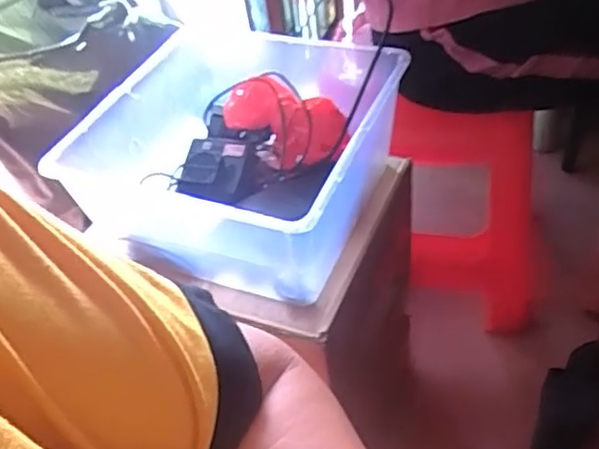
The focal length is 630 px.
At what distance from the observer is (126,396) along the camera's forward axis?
221mm

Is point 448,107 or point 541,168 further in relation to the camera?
point 541,168

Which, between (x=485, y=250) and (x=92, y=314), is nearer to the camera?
(x=92, y=314)

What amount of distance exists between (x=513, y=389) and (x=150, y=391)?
940mm

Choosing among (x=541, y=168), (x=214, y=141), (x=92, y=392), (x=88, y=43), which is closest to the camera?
(x=92, y=392)

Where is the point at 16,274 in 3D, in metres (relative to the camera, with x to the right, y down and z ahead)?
(-0.088, 0.016, 0.201)

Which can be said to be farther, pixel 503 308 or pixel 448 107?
pixel 503 308

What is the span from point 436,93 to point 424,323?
0.439m

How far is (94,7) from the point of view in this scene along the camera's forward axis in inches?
42.36

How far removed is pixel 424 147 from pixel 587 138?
0.539 m

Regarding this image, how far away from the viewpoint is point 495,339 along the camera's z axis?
1.210m

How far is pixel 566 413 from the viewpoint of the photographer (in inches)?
31.31

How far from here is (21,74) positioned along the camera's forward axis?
38.85 inches

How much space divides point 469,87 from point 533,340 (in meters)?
0.594

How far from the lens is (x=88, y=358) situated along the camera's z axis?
212mm

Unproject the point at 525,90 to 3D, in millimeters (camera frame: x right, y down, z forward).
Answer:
(287, -170, 793)

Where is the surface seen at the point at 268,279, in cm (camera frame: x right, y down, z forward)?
(-3.1, 5.5, 63.6)

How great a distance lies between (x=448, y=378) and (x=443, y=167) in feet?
1.584

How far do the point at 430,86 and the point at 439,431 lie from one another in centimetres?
60.1

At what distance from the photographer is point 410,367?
3.638ft

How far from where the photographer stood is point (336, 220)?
642 millimetres

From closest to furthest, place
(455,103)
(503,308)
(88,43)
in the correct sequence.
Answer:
(455,103) < (88,43) < (503,308)

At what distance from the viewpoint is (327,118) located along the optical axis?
2.453 feet
